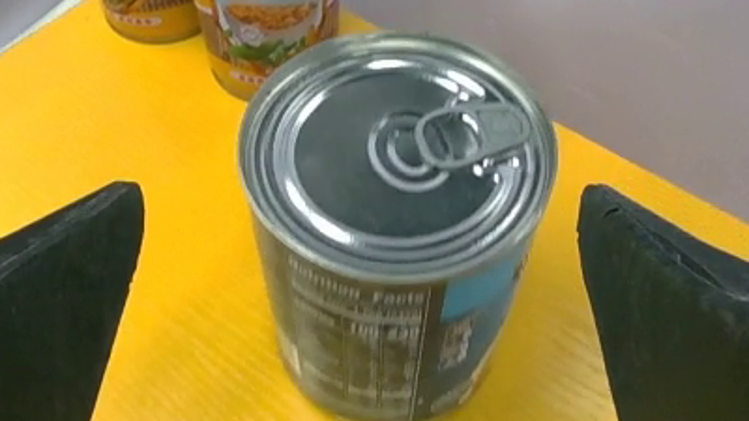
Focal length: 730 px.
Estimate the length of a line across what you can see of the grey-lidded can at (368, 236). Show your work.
True size ≈ 12.9 cm
Opposite edges: (311, 397), (438, 39)
Apparent size = sqrt((438 - 311)^2 + (397 - 39)^2) = 380 px
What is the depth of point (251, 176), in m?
0.192
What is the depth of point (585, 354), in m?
0.276
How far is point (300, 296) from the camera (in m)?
0.199
